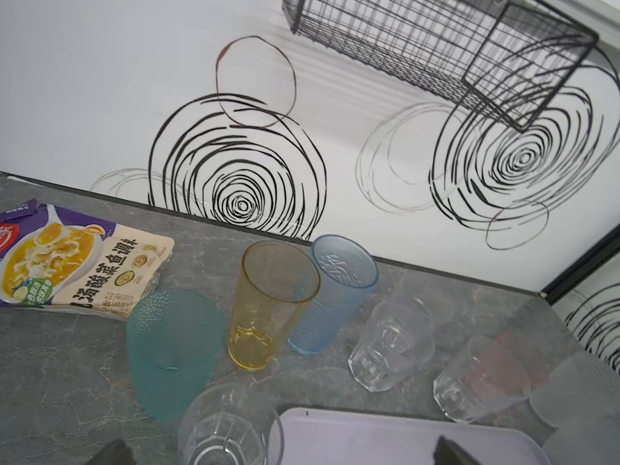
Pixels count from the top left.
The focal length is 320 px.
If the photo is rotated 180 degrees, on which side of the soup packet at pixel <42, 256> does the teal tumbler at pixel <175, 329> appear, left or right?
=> left
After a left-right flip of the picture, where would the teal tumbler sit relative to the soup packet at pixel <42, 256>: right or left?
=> left
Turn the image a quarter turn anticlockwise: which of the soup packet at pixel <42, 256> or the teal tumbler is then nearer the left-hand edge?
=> the soup packet
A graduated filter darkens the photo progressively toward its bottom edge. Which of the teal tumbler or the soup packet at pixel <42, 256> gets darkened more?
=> the teal tumbler
